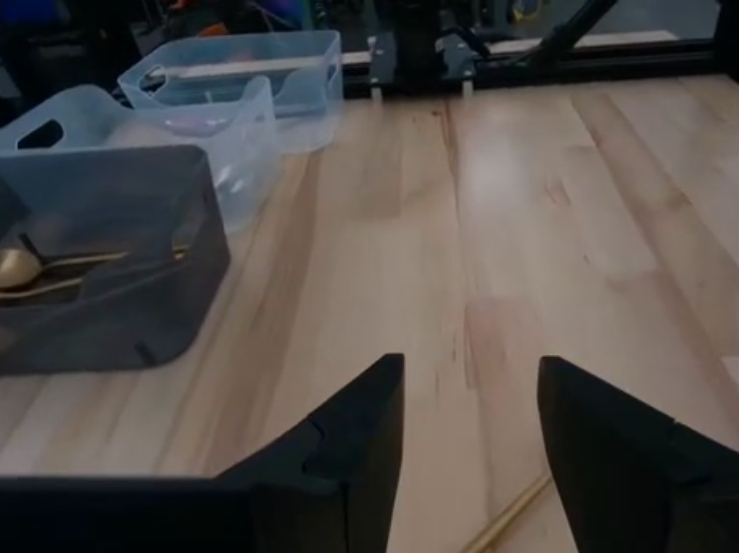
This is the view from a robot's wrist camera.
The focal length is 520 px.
Input: From the fingertips, how far forward (along the gripper axis) is the gold spoon at pixel column 5, row 267?
[A] 0.17 m
[B] 0.39 m
[C] 0.26 m
[D] 0.60 m
Output: [C] 0.26 m
Input: Operator question: is the gold spoon at pixel column 5, row 267 to the gripper's left in this view?
[A] No
[B] Yes
Output: [B] Yes
